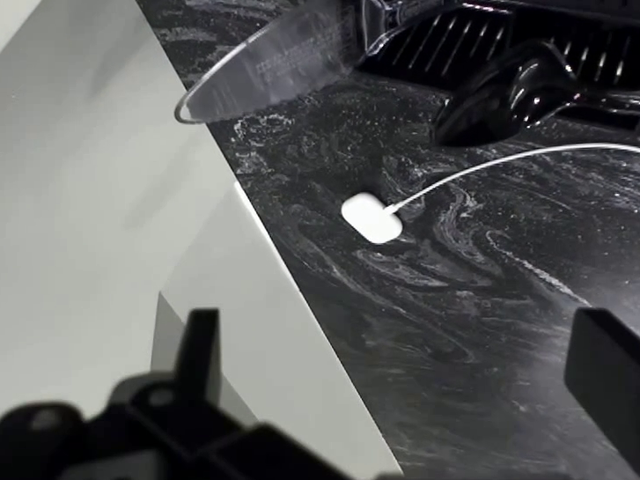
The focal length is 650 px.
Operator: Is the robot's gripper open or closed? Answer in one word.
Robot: Open
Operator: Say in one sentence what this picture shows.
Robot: A small white rounded object with a thin white cord lies on a dark marbled counter, with black utensils and a clear blade-like item near the top.
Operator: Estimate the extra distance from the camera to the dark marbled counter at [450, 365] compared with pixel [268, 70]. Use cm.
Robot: 49.9
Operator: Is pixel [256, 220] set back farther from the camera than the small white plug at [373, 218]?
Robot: Yep
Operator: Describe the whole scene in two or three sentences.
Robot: The camera looks down on a black countertop with pale swirling streaks, beside a plain light grey area on the left. A small white object with a white cord rests on the counter, and a clear blade-shaped item, a glossy black utensil and a black ridged rack are at the top. Dark parts of the gripper show along the bottom and right edges.
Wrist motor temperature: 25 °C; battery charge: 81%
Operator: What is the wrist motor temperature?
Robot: 25 °C
